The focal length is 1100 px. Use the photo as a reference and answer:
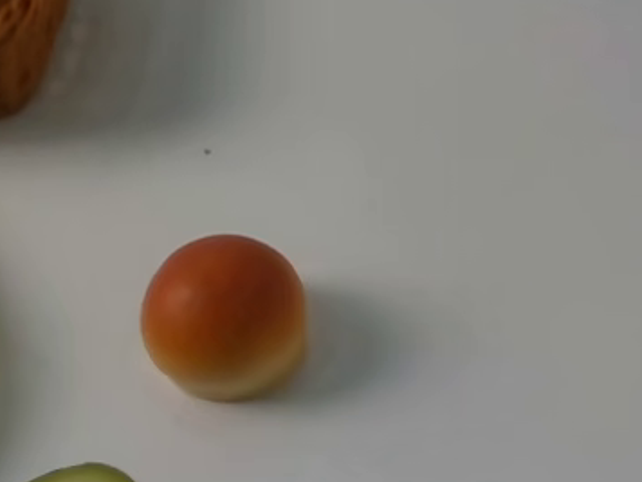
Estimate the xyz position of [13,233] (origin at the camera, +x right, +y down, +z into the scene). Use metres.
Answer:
(-0.137, -0.003, 0.505)

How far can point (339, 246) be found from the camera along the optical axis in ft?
1.601

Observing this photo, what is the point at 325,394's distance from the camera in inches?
17.26

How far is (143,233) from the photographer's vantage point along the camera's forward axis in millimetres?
500

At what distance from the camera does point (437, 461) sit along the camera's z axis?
16.38 inches

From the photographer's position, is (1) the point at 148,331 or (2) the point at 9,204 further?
(2) the point at 9,204

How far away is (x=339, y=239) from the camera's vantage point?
1.611 feet

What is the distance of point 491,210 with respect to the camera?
497mm

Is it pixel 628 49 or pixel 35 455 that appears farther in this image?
pixel 628 49

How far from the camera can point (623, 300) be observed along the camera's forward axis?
459 mm

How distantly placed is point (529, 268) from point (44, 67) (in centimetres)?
26.8

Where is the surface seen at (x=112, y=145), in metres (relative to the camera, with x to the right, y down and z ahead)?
(-0.100, -0.046, 0.539)

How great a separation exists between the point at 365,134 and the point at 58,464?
211 millimetres

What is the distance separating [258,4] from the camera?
606 millimetres

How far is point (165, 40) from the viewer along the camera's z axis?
1.933 feet

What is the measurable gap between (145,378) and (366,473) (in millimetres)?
100

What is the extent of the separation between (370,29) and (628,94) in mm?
140

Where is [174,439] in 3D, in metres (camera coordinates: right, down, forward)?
(-0.056, 0.077, 0.430)

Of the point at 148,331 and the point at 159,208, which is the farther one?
the point at 159,208

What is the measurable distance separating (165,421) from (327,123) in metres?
0.177

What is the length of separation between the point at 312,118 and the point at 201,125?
55mm
